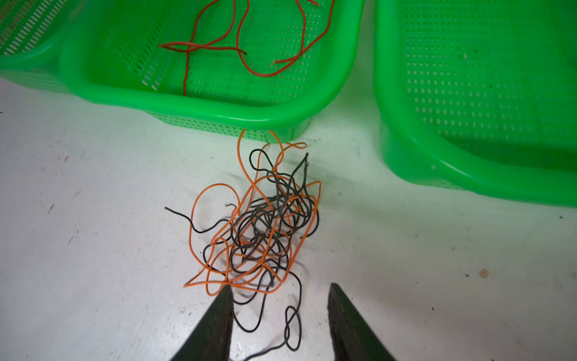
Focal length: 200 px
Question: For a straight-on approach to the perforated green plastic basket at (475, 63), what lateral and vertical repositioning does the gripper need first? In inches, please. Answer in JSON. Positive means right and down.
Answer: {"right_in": 8.8, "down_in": -3.7}

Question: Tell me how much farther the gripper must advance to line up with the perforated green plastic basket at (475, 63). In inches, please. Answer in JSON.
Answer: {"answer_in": 7.4}

